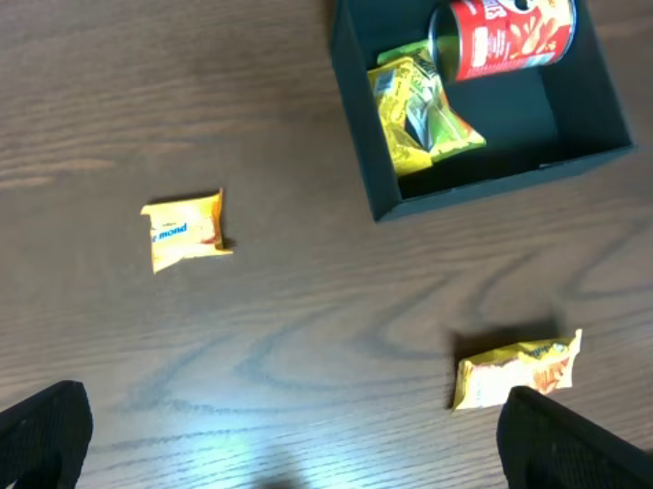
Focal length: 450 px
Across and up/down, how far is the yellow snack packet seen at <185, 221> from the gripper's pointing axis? 3.6 in to the left; 3.1 in down.
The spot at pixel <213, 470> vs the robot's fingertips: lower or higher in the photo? Lower.
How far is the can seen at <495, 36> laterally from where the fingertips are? 6.7 in to the right.
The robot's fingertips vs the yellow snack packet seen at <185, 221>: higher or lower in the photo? Lower.
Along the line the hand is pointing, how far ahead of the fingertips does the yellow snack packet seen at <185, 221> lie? 11.4 in.
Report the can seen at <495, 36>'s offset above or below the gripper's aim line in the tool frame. 2.7 in up.
